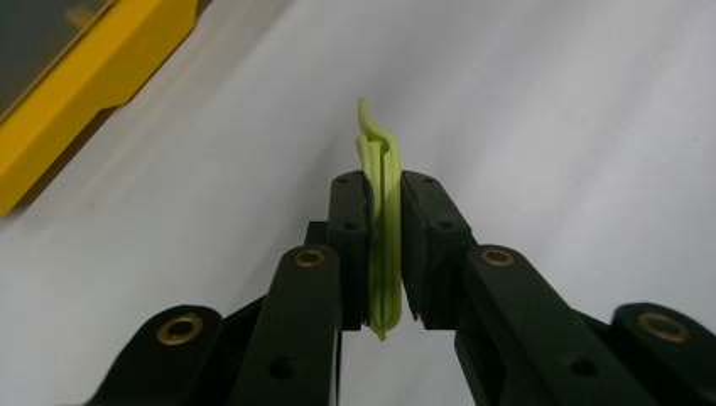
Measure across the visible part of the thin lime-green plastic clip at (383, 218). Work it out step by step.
True size ≈ 5.4 cm
Endpoints: (377, 128), (391, 327)
Size in pixels = √((391 - 377)² + (327 - 128)²) = 199 px
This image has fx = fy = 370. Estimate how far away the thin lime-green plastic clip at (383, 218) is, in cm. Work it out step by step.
Distance from the camera = focal length × true size / size in pixels = 370 × 5.4 / 199 = 10.0 cm
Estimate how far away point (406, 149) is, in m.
0.155
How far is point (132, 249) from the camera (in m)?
0.155
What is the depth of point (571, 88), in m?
0.156
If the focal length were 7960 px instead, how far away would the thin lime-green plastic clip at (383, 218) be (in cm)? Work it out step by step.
Distance from the camera = focal length × true size / size in pixels = 7960 × 5.4 / 199 = 216.0 cm
